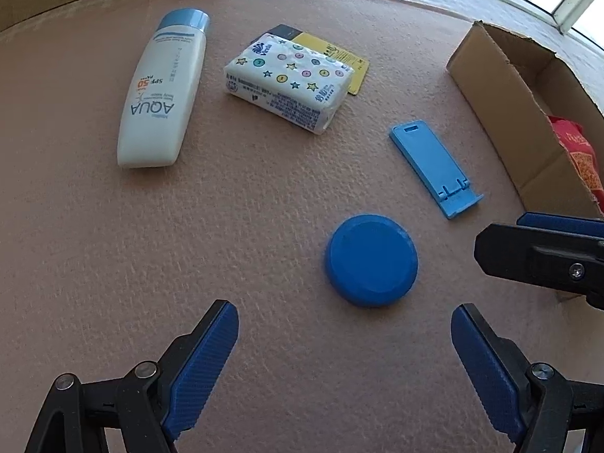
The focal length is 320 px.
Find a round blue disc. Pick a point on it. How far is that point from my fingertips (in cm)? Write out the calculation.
Where the fingertips would meet: at (345, 299), depth ≈ 13.1 cm
Round blue disc: at (370, 259), depth ≈ 16.1 cm
Forward = object depth - fingertip depth = 16.1 - 13.1 = 3.0 cm
Right of the fingertips ≈ 1.3 cm
Down from the fingertips ≈ -1.3 cm
Distance = √(forward² + right² + down²) = √(3.0² + 1.3² + (-1.3)²) = 3.5 cm
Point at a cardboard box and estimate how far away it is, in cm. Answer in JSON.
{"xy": [514, 82], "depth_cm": 21.3}
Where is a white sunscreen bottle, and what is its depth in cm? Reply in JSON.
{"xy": [167, 75], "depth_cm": 15.7}
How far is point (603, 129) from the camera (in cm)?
26.8
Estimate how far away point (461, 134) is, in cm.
24.8
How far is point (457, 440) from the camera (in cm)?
13.9
